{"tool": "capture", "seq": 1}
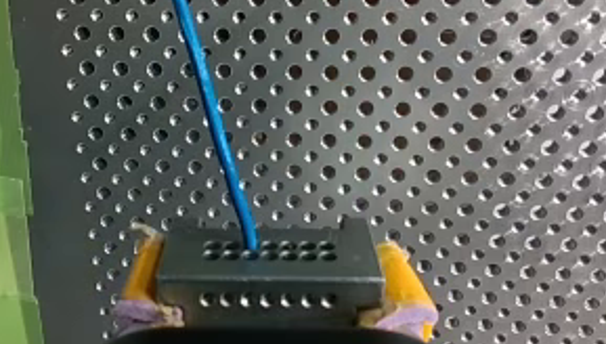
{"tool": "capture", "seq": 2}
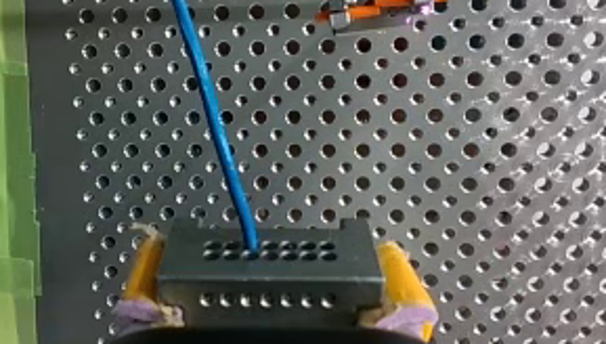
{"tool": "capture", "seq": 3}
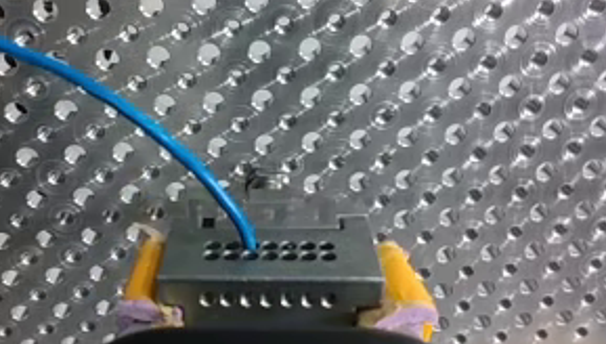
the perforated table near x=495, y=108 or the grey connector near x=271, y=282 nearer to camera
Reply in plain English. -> For the perforated table near x=495, y=108 versus the grey connector near x=271, y=282, closer to the camera is the grey connector.
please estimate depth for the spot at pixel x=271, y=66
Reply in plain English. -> Looking through the camera, the spot at pixel x=271, y=66 is about 9.9 inches away.
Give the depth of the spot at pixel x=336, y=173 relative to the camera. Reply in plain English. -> Relative to the camera, the spot at pixel x=336, y=173 sits at a depth of 10.8 inches.
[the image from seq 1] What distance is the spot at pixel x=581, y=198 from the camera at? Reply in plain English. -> The distance from the camera to the spot at pixel x=581, y=198 is 14.5 inches.
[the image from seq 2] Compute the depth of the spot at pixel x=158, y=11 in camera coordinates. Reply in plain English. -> Seen from the camera, the spot at pixel x=158, y=11 lies at a depth of 14.2 inches.
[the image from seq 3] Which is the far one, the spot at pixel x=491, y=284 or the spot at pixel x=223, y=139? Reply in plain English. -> Of the spot at pixel x=491, y=284 and the spot at pixel x=223, y=139, the more distant from the viewpoint is the spot at pixel x=491, y=284.
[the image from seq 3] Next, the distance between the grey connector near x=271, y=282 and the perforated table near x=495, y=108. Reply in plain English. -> The perforated table near x=495, y=108 lies at a distance from the grey connector near x=271, y=282 of about 6.6 inches.
